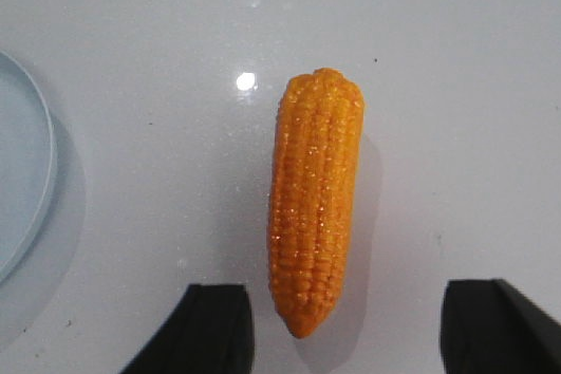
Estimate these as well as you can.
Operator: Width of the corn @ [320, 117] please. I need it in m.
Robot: Best guess: 0.040 m.
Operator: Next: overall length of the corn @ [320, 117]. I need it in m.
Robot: around 0.136 m
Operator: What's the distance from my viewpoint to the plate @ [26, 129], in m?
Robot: I'd estimate 0.313 m.
